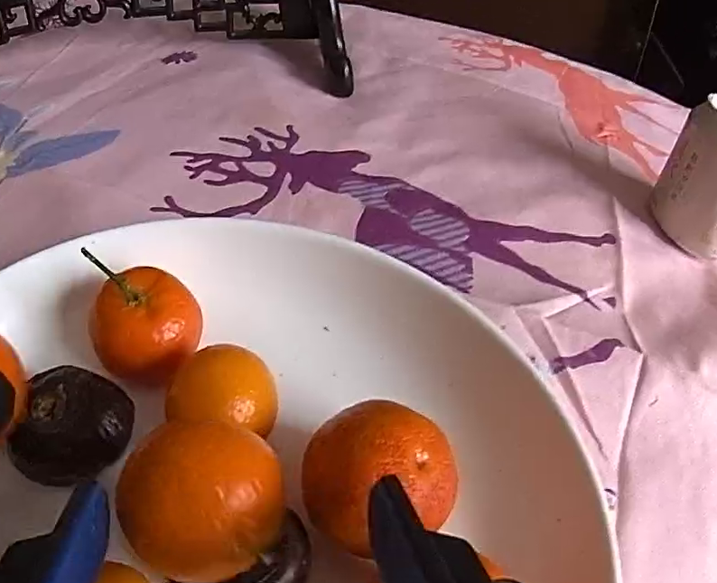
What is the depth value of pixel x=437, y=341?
19.6 cm
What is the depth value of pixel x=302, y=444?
18.0 cm
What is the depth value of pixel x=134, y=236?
19.7 cm
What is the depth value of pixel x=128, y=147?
28.5 cm
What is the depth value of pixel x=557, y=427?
16.9 cm
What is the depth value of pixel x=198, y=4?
36.4 cm
